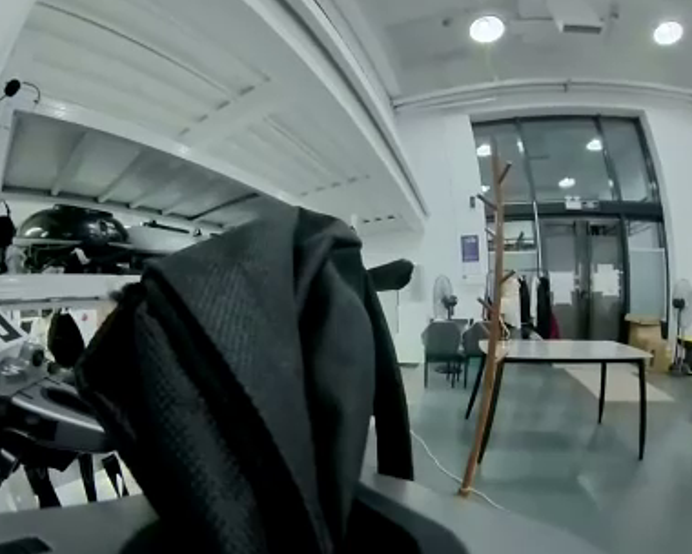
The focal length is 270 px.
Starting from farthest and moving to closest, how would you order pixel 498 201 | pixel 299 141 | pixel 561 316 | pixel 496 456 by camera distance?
pixel 561 316 → pixel 299 141 → pixel 496 456 → pixel 498 201

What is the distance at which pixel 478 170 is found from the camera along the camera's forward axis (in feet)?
16.067

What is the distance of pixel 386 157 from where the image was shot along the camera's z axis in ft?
9.286

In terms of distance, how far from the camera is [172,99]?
1.710m

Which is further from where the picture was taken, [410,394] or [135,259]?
[410,394]

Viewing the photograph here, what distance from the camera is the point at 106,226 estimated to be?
575 mm

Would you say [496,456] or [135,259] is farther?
[496,456]

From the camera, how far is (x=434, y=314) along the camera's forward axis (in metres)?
4.511

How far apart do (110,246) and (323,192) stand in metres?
3.500

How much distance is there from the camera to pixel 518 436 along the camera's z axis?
184.4 centimetres

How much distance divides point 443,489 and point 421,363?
11.654 feet

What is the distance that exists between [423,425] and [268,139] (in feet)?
9.847

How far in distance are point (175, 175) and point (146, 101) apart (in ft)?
4.769

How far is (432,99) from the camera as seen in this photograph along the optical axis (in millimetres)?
4953

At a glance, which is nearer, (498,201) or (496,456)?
(498,201)

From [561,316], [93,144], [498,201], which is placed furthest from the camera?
[561,316]

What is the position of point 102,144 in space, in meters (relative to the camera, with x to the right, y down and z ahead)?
(-0.685, -0.428, 0.612)

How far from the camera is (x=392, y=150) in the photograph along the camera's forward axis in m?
3.024

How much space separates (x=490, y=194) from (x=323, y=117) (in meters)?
4.239

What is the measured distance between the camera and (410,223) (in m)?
4.912

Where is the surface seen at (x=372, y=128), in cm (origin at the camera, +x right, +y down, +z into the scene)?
(25.7, -134.8, 244.8)

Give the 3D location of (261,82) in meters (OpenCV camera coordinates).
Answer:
(-0.550, -1.404, 1.766)

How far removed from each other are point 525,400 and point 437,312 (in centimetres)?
190.2
